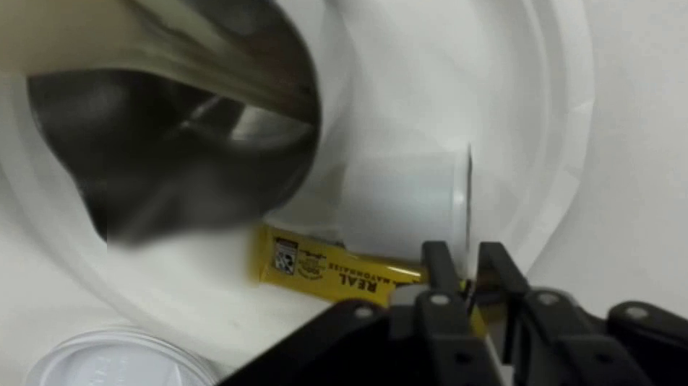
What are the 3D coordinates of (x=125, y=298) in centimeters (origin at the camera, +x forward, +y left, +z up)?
(23.3, 9.5, -4.6)

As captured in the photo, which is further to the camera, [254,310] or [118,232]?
[254,310]

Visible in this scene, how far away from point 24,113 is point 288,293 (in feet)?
0.421

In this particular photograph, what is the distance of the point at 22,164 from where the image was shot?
21.6 cm

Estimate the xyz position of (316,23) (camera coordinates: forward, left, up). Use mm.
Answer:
(158, 8, 50)

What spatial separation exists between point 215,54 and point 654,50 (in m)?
0.165

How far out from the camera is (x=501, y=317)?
0.137m

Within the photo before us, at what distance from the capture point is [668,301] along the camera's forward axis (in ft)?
0.776

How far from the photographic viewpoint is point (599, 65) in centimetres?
20.4

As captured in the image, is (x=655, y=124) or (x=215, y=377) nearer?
(x=655, y=124)

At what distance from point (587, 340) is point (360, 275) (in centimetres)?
12.6

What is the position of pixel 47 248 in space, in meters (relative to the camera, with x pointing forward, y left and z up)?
(0.239, 0.131, -0.025)

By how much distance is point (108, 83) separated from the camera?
0.141 metres

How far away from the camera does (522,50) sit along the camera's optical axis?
19.6 cm

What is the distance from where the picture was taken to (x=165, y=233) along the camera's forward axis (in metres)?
0.140

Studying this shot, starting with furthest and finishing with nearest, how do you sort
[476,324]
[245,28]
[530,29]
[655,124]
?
[655,124]
[530,29]
[476,324]
[245,28]

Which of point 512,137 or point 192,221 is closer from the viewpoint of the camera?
point 192,221

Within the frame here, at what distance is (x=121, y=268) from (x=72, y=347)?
0.046 m

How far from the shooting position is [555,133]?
19.8 cm

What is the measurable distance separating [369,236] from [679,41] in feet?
0.456

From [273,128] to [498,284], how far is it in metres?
0.113

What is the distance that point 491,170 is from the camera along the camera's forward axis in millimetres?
216

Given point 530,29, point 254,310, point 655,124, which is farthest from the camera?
point 254,310
